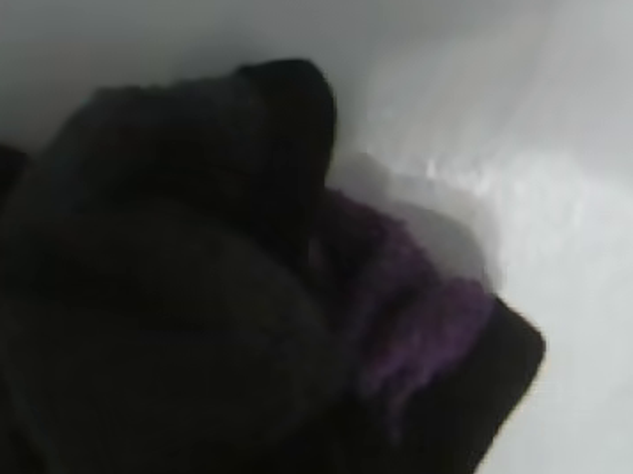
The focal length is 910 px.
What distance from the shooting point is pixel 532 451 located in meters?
0.163

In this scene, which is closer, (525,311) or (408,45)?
(408,45)

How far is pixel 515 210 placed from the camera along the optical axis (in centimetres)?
14.2

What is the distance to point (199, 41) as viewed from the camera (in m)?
0.126

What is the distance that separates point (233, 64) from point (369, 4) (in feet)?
0.068

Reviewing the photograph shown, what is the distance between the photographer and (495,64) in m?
0.132

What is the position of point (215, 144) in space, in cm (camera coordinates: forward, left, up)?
(12.1, 1.4, 1.2)

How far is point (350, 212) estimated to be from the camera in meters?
0.135

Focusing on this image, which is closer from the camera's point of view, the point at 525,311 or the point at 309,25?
the point at 309,25

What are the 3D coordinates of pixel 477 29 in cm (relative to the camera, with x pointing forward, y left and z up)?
(12.9, -2.3, 2.9)

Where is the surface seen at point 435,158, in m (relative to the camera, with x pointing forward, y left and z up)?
(0.137, -0.018, 0.012)

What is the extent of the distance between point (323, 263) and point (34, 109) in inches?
1.87

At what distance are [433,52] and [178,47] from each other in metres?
0.036

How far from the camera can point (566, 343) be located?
154 millimetres

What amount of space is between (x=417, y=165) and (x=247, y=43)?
0.104 ft

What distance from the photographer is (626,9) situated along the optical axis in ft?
0.427

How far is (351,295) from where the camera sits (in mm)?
131

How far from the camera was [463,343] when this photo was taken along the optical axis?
0.136 meters

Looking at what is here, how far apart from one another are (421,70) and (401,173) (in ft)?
0.052

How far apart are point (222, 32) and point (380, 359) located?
51 mm
